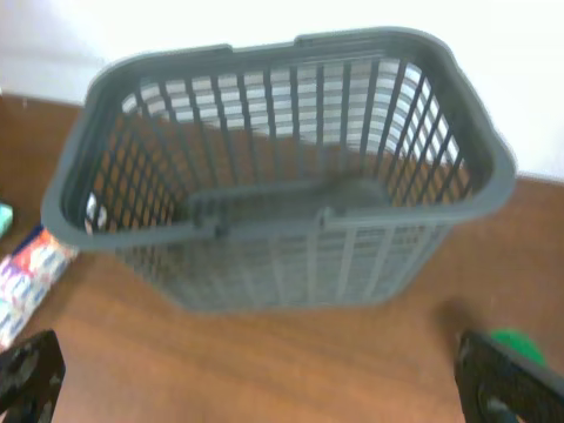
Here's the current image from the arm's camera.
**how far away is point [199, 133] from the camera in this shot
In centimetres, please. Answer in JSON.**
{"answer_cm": 58.2}

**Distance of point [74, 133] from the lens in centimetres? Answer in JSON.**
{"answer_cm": 40.8}

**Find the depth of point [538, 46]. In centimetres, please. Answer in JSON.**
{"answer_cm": 52.1}

